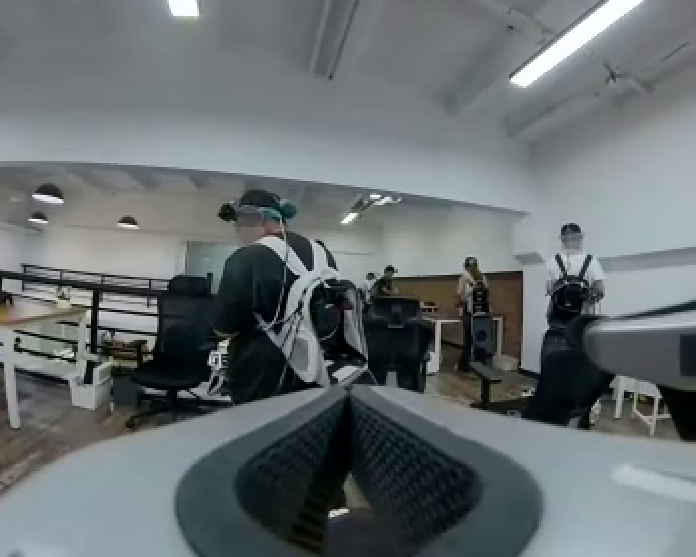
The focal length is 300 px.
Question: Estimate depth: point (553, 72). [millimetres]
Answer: Maybe 2383 millimetres.

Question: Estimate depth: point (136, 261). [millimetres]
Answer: Maybe 4784 millimetres.

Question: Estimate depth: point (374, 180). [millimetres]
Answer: Maybe 3041 millimetres.

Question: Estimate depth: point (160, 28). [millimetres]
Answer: Maybe 2230 millimetres.

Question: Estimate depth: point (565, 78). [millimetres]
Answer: Maybe 2424 millimetres.

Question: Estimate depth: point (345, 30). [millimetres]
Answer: Maybe 2281 millimetres.

